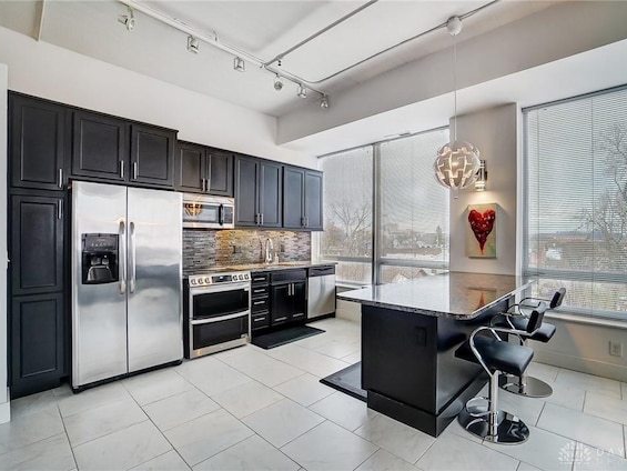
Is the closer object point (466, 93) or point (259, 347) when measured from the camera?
point (466, 93)

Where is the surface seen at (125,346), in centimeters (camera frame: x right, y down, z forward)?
(-179, 106, 324)

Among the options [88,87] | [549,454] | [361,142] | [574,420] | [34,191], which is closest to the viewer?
[549,454]

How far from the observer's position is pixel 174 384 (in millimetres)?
3131

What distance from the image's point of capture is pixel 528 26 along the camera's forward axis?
285 cm

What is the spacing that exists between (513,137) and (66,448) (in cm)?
479

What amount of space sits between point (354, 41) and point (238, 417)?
351 centimetres

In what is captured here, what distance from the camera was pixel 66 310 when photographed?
3.04m

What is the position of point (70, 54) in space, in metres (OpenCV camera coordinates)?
(-2.52, -1.87, 3.53)

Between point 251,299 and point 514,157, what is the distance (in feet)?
11.8

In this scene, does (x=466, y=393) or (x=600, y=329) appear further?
(x=600, y=329)

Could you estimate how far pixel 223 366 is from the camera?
356 centimetres

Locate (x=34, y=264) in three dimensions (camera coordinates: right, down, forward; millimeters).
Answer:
(-2361, 251, 2903)

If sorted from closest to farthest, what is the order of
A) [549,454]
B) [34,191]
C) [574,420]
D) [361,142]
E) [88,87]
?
[549,454]
[574,420]
[34,191]
[88,87]
[361,142]

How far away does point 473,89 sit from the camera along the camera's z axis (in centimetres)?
329

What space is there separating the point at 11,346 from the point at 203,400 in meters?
1.60

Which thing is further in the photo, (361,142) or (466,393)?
(361,142)

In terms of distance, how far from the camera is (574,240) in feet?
11.3

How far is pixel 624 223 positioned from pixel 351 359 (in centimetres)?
310

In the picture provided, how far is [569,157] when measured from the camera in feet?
11.4

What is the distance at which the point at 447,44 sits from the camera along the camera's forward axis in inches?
130

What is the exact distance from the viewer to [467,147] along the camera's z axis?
2802 millimetres

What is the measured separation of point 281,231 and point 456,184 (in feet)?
10.9
